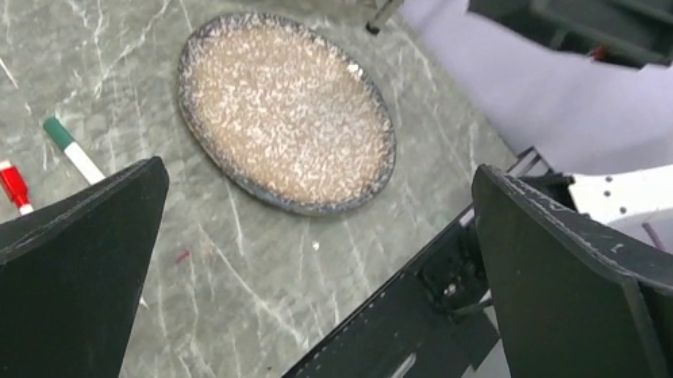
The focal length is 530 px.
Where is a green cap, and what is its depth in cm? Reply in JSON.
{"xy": [54, 128], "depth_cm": 45.3}
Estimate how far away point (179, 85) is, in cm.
52.9
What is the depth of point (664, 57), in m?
0.275
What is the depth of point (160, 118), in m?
0.521
